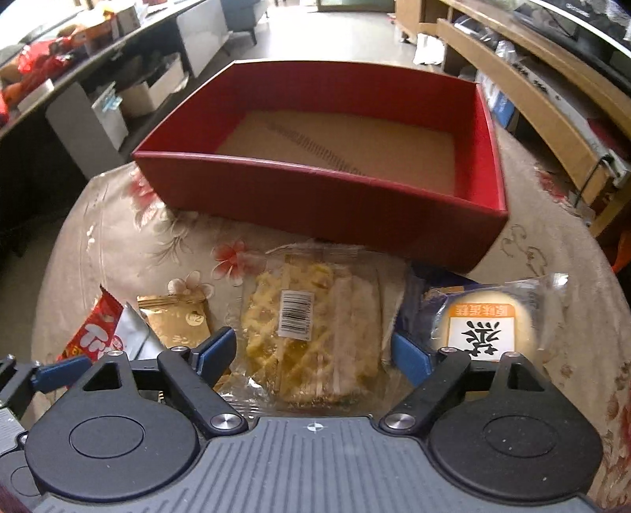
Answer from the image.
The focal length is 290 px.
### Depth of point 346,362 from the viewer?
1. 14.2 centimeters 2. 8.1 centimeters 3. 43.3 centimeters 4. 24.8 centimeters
1

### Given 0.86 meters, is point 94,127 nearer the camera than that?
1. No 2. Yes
2

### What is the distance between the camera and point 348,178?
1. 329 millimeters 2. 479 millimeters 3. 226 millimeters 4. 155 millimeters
4

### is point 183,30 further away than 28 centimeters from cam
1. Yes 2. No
1

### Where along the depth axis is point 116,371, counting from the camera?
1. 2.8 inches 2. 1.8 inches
1

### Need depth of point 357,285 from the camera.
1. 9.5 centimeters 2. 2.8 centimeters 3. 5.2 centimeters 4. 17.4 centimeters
4

